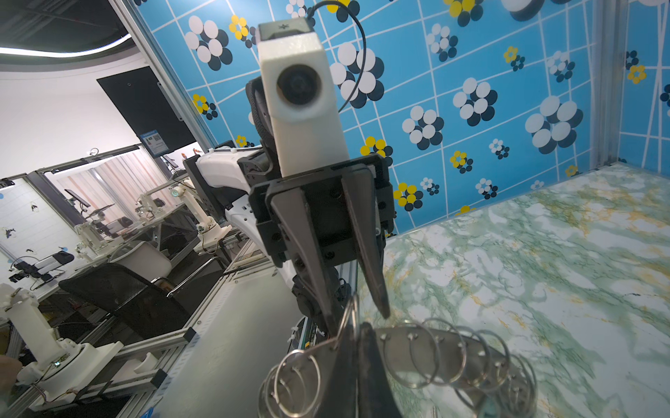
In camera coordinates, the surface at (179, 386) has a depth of 21.5 inches.
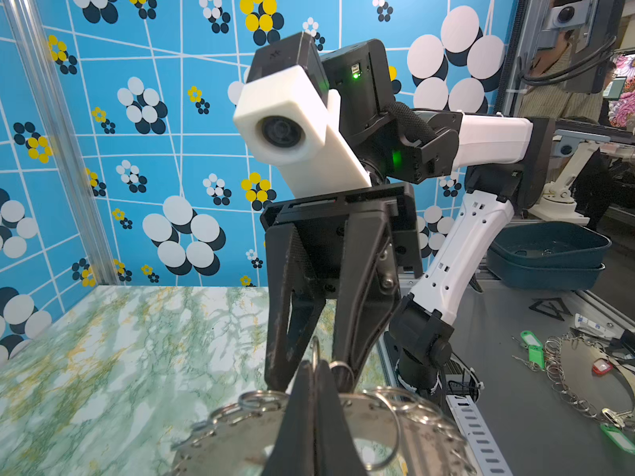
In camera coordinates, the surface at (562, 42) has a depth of 21.1 inches.
